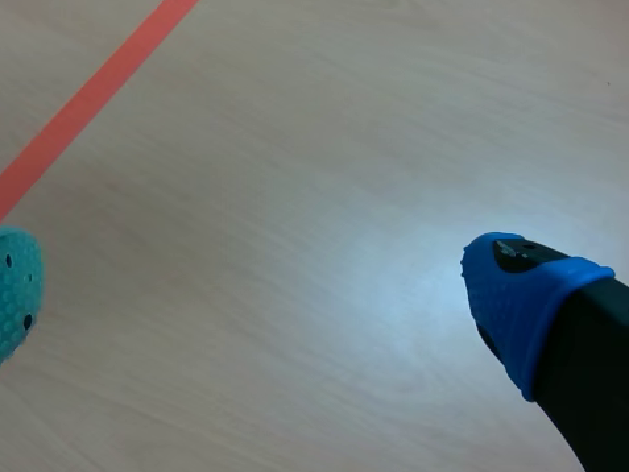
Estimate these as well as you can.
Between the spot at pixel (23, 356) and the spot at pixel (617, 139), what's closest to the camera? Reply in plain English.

The spot at pixel (23, 356) is nearer.

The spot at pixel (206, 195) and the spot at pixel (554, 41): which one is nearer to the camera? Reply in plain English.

The spot at pixel (206, 195), by the look of it.

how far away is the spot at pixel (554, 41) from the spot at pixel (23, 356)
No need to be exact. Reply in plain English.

They're about 406mm apart.

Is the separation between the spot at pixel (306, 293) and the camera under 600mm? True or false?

true

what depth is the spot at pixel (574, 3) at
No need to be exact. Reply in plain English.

401mm or so.

